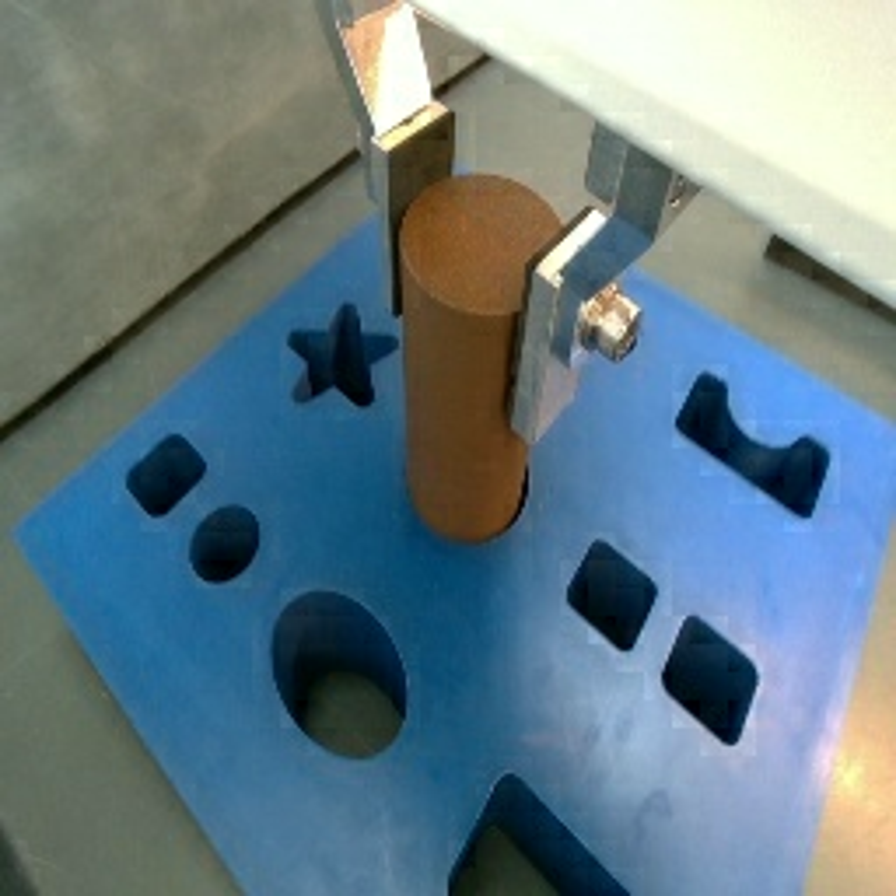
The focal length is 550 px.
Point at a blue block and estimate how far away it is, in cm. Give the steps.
Location: (645, 680)
Opposite edges: (40, 509), (856, 658)
Span in the image = sqrt((856 - 40)^2 + (658 - 509)^2) = 829 px
Physical span: about 26.1 cm
Distance = focal length * physical span / span in the image = 550 * 26.1 / 829 = 17.3 cm
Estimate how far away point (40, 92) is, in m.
0.270
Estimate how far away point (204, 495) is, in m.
0.187
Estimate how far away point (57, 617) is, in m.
0.219
